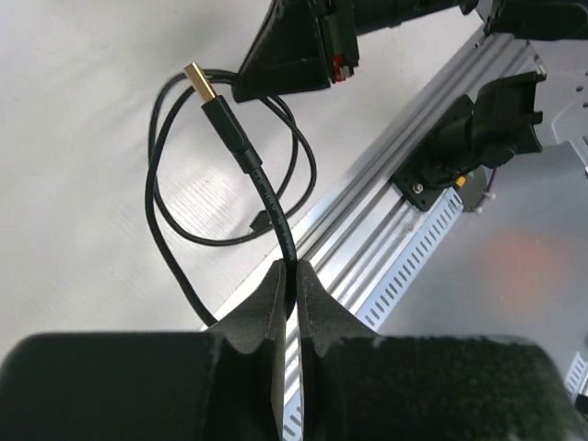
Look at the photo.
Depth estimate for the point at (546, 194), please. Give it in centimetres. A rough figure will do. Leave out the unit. 61
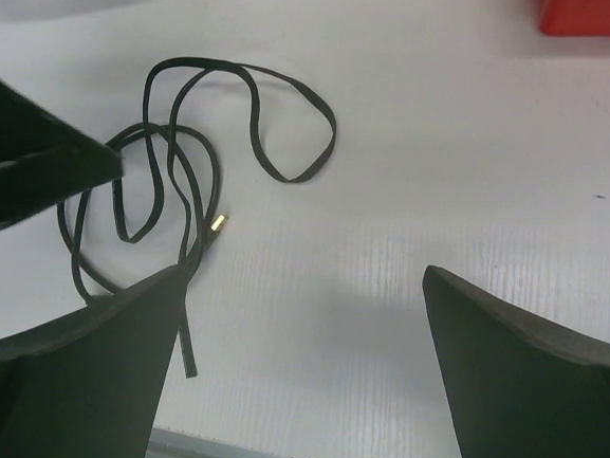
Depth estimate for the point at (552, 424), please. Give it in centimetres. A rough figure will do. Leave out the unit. 7
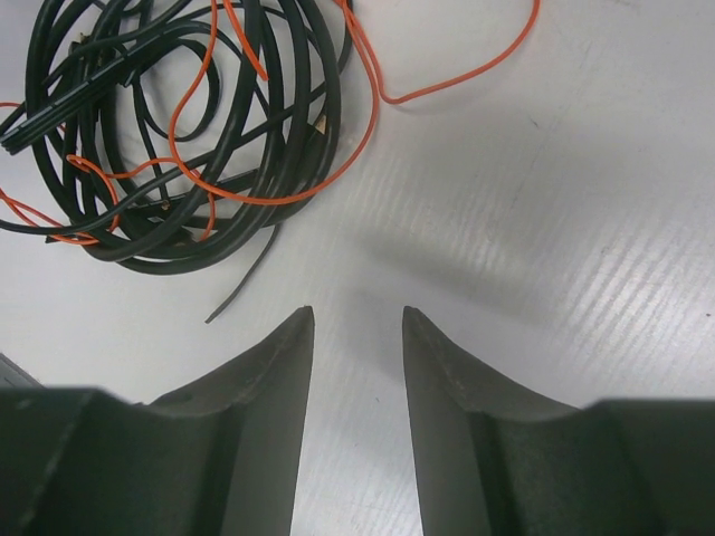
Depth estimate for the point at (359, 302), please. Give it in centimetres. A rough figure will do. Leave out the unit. 18
